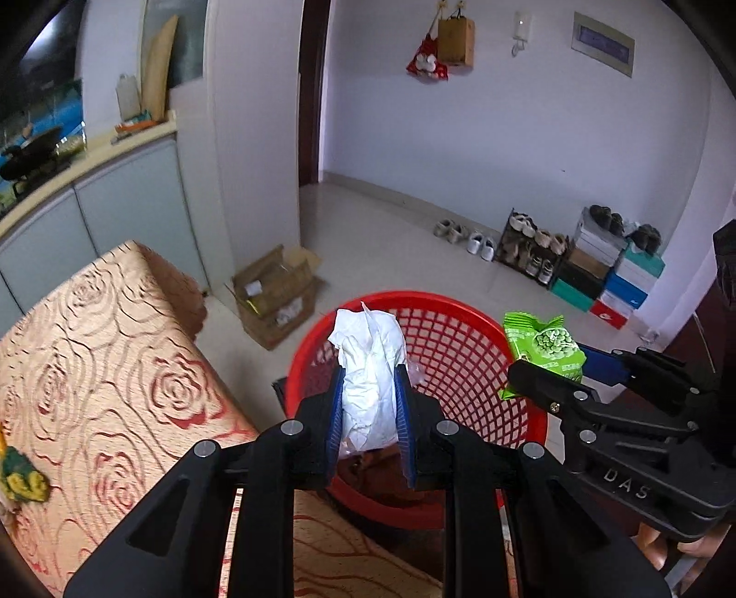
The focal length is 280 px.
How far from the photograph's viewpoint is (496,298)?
133.3 cm

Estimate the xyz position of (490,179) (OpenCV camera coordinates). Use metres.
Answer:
(0.758, -0.782, 1.517)

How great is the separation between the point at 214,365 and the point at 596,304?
6.418 ft

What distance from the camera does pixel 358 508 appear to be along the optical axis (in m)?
0.132

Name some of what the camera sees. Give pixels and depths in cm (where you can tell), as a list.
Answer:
- red mesh basket (453,331)
- rose-patterned cloth (101,368)
- crumpled white tissue (370,368): 10.8 cm
- green-yellow scrap (19,479)
- open cardboard box (276,294): 90.8 cm
- packet (543,343): 14.2 cm

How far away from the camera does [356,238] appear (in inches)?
62.36

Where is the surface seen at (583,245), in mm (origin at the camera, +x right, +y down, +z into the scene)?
(1175, -328, 1196)

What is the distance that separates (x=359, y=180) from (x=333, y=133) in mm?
446

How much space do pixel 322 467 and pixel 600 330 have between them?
5.875 feet

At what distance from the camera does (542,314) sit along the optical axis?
1279 mm

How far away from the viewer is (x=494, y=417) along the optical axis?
23.9 centimetres

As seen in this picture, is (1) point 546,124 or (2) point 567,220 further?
(2) point 567,220

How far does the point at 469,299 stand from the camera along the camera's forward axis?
130.9 centimetres

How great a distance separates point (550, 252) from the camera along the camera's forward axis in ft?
4.339

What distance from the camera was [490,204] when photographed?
1.616 metres

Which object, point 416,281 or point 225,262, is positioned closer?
point 225,262

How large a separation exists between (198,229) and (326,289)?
618 mm
